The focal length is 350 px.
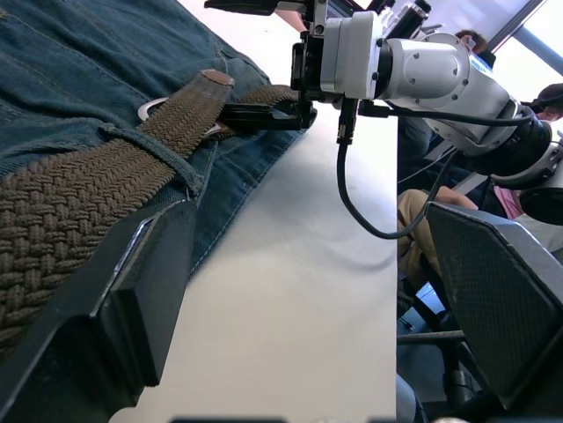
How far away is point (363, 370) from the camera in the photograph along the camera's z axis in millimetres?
210

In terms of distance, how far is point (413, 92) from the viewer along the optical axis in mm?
268

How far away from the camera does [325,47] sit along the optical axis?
0.742 ft

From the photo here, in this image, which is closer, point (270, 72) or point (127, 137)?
point (127, 137)

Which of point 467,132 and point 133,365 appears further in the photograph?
point 467,132

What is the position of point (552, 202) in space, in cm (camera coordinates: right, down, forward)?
(24.2, -0.6, 30.1)

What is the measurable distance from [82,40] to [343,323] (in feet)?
0.904

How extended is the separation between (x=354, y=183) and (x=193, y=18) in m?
0.279

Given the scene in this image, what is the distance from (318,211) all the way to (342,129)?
0.256 feet

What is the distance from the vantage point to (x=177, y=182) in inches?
7.60

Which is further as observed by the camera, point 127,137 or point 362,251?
point 362,251

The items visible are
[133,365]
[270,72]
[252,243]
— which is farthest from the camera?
[270,72]

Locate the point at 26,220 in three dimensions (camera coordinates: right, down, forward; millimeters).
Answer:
(-77, 4, 103)

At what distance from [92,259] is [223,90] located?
0.254m

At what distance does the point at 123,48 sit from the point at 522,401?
1.101 feet

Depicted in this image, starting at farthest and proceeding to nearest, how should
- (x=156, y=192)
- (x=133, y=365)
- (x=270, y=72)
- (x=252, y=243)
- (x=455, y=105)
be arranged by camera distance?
(x=270, y=72), (x=455, y=105), (x=252, y=243), (x=156, y=192), (x=133, y=365)

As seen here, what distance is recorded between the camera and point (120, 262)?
6.2 centimetres

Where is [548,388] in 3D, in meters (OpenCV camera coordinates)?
(0.047, 0.032, 0.059)

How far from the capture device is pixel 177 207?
85 mm

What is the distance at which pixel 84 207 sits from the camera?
0.401ft

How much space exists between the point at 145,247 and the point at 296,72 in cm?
20.7

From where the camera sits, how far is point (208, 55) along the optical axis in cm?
37.4

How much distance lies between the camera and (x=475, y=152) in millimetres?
309
